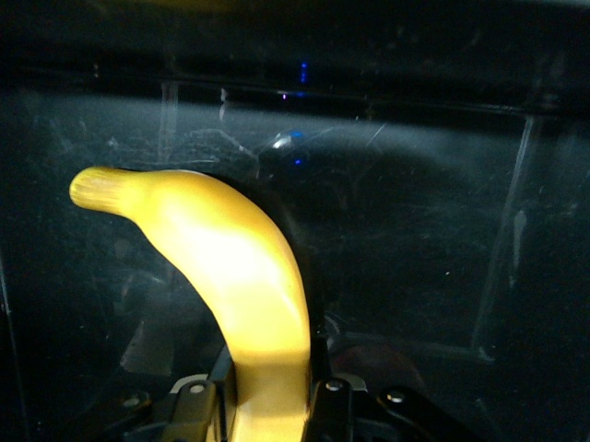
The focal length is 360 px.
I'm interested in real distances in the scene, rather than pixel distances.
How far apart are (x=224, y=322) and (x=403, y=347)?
9.0 centimetres

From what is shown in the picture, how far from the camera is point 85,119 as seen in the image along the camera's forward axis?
0.14 meters

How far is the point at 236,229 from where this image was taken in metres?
0.13

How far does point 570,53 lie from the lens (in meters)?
0.13

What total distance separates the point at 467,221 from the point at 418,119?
0.05m

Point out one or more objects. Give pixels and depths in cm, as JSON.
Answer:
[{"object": "banana", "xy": [230, 276], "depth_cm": 13.0}]

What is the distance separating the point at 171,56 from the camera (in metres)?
0.13

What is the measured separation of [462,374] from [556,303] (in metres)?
0.06

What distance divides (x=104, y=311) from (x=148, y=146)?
0.275 feet

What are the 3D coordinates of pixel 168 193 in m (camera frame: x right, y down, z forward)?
(-0.047, -0.011, 0.130)

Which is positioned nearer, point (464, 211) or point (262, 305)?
point (262, 305)

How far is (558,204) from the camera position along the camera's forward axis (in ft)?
0.49

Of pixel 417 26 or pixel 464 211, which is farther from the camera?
pixel 464 211

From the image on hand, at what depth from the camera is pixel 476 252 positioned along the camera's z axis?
0.16 meters

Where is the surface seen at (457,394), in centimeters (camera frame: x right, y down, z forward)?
(8.1, 8.6, 18.0)

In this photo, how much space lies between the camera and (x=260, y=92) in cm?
14.0

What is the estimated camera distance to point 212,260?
5.08 inches

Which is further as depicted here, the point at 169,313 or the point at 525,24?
the point at 169,313
